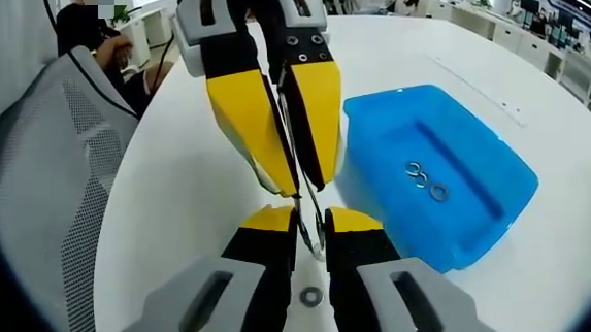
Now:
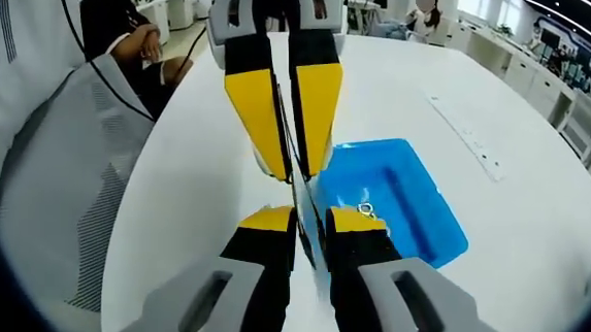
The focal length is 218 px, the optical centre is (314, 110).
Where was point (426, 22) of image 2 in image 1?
[406, 1]
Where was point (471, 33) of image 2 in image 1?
[452, 8]
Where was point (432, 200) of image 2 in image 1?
[483, 140]
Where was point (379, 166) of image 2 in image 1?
[411, 119]
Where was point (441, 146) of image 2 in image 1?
[462, 99]
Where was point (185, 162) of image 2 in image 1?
[177, 152]
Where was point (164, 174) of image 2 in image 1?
[154, 171]
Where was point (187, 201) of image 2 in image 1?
[184, 198]
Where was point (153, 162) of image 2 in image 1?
[139, 159]
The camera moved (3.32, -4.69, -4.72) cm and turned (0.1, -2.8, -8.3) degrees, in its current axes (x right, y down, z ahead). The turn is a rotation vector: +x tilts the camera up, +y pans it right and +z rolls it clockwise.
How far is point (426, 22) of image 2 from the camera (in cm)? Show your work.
Match in image 1: (406, 1)
Lens distortion: too large to triangulate
Depth by eye ≈ 185.2 cm
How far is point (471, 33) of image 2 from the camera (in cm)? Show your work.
Match in image 1: (452, 8)
Lens distortion: too large to triangulate
Depth by eye ≈ 221.7 cm
